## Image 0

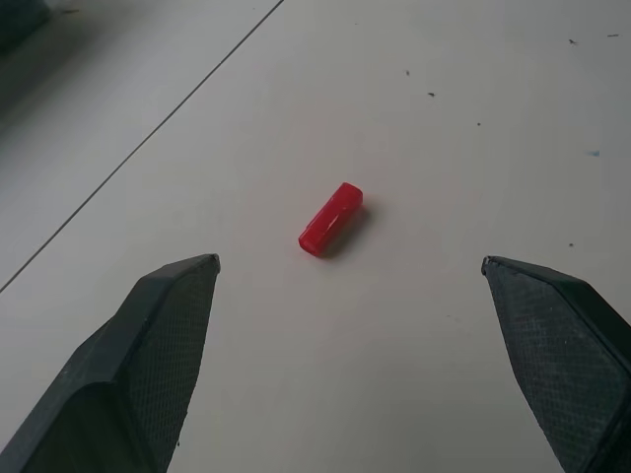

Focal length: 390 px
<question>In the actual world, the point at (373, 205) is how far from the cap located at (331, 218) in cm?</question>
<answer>1.9 cm</answer>
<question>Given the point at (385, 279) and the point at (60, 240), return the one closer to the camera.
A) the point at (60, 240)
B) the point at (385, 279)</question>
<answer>B) the point at (385, 279)</answer>
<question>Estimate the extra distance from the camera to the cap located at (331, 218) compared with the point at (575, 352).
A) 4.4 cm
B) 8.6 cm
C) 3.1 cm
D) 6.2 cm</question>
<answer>B) 8.6 cm</answer>
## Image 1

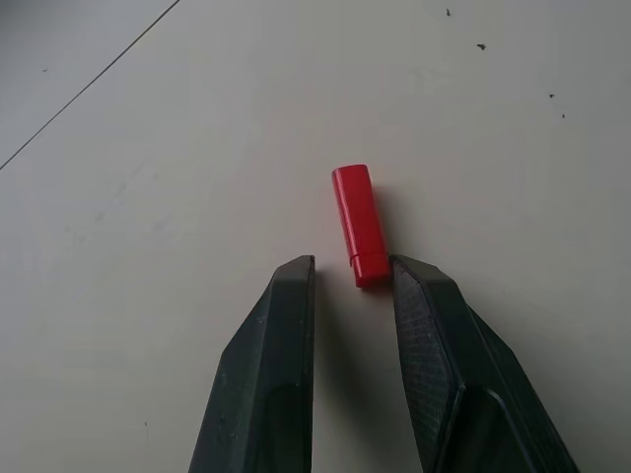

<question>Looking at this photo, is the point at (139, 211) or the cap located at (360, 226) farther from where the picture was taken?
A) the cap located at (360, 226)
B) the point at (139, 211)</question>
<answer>B) the point at (139, 211)</answer>
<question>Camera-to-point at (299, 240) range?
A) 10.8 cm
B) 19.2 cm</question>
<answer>A) 10.8 cm</answer>
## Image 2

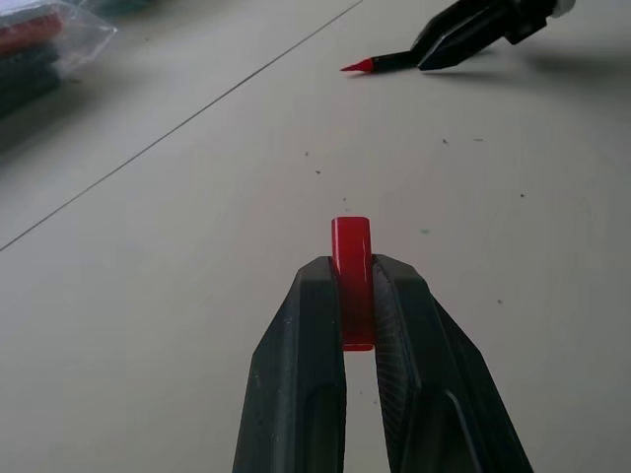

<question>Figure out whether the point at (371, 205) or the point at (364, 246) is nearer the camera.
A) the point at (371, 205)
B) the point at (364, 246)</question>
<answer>B) the point at (364, 246)</answer>
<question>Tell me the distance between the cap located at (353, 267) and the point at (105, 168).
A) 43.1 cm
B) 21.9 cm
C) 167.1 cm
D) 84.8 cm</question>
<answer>B) 21.9 cm</answer>
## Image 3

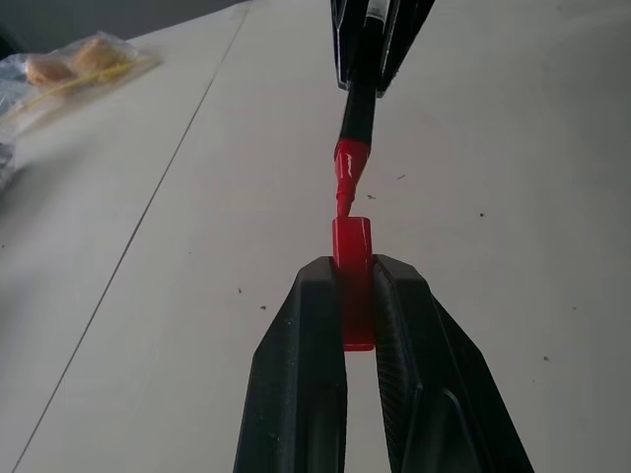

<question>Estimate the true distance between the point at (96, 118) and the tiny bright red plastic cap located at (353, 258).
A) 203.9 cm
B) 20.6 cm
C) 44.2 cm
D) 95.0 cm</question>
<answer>C) 44.2 cm</answer>
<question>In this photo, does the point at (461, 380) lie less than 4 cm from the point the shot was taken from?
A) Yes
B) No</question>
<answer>B) No</answer>
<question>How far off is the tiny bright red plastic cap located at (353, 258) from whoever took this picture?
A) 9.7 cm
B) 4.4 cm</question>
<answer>A) 9.7 cm</answer>
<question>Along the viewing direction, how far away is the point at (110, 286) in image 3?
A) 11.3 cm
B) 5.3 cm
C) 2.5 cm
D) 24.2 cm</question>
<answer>D) 24.2 cm</answer>
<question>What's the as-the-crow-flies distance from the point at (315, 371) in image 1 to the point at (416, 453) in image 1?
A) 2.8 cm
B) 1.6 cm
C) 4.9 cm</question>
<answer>A) 2.8 cm</answer>
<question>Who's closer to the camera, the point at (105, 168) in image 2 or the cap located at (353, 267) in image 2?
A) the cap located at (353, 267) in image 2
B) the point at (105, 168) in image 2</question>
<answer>A) the cap located at (353, 267) in image 2</answer>
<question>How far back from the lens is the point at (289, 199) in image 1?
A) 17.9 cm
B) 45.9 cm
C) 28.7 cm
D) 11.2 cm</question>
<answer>D) 11.2 cm</answer>
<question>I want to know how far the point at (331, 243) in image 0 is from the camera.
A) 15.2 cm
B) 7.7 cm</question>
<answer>A) 15.2 cm</answer>
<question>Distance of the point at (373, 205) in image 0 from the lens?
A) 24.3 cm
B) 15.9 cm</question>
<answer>B) 15.9 cm</answer>
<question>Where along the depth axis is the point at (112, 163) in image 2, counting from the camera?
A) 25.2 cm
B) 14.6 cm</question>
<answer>A) 25.2 cm</answer>
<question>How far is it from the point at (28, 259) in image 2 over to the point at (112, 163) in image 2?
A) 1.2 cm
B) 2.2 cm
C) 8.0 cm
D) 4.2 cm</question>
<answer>C) 8.0 cm</answer>
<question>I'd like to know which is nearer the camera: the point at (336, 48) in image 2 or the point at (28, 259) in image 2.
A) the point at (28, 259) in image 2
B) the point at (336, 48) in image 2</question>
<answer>A) the point at (28, 259) in image 2</answer>
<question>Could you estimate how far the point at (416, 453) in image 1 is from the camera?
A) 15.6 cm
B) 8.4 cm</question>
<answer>B) 8.4 cm</answer>
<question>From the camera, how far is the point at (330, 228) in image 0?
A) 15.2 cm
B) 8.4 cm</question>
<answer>A) 15.2 cm</answer>
